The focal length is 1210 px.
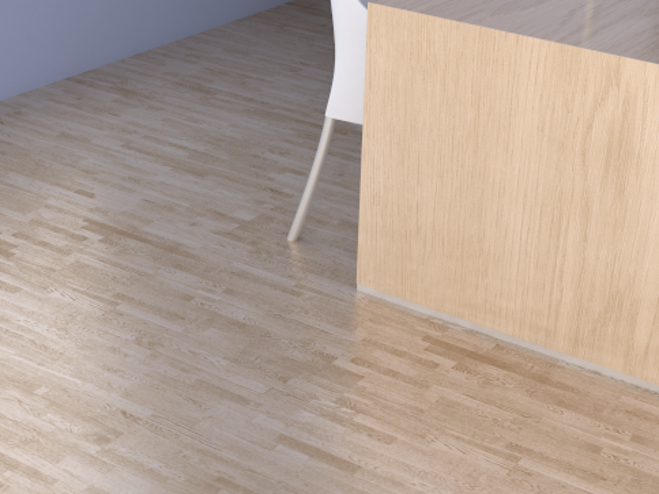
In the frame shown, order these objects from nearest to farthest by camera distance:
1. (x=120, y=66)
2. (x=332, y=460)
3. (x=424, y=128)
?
(x=332, y=460) < (x=424, y=128) < (x=120, y=66)

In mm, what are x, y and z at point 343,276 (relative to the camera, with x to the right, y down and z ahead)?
(37, 77, 3093)

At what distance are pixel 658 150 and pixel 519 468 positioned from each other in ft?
2.30

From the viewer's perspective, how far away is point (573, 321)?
2.69 metres

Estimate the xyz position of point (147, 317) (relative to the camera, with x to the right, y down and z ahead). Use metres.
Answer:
(-0.43, 0.17, 2.88)

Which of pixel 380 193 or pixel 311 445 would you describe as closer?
pixel 311 445

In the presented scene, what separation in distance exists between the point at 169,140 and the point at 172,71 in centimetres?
69

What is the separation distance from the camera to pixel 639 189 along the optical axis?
98.1 inches

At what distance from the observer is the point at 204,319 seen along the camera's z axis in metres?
2.88

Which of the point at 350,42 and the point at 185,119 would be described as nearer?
the point at 350,42

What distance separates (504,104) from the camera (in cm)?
261

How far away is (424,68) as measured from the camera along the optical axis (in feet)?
8.83

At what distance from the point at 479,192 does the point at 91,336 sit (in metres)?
0.95

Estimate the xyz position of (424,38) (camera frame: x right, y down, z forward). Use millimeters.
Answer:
(206, -449, 2663)

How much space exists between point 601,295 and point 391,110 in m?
0.63

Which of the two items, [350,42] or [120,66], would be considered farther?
[120,66]

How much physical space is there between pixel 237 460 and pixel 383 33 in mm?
1005

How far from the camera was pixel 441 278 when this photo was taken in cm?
286

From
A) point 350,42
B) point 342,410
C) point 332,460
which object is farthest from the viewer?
point 350,42

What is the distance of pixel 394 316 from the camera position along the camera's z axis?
2.91 meters

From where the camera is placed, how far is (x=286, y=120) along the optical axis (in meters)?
4.10

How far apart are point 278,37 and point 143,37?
56cm

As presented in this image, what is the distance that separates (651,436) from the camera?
8.14ft
